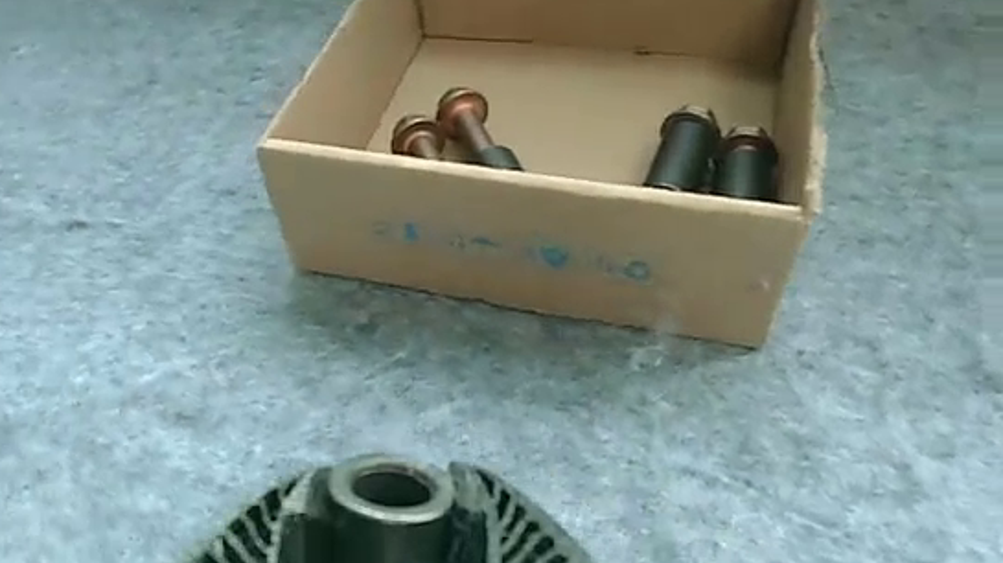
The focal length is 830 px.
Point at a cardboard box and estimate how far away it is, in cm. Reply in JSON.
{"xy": [587, 26], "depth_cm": 33.8}
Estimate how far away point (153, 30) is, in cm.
40.7
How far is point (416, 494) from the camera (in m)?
0.120
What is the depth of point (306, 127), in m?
0.279
